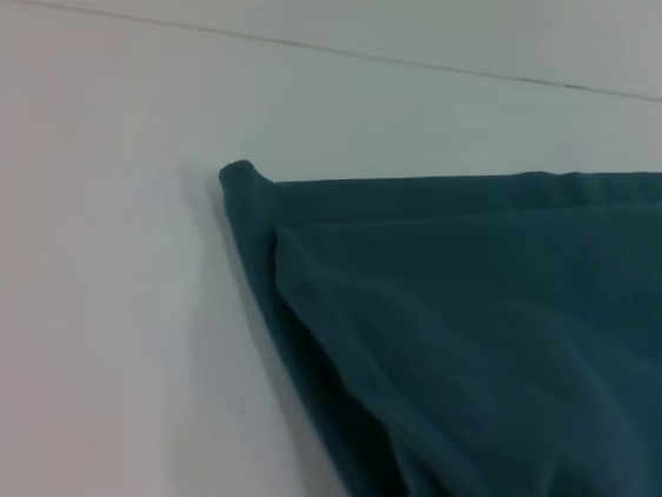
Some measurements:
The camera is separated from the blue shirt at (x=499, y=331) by 26.4 cm.
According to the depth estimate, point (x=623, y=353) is 29.0 cm from the camera.
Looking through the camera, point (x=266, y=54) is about 32.9 cm away.
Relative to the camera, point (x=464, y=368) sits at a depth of 24.6 cm.
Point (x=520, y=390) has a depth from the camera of 24.9 cm.
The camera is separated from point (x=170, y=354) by 22.2 cm.
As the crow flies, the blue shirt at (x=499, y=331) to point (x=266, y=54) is 16.4 cm.
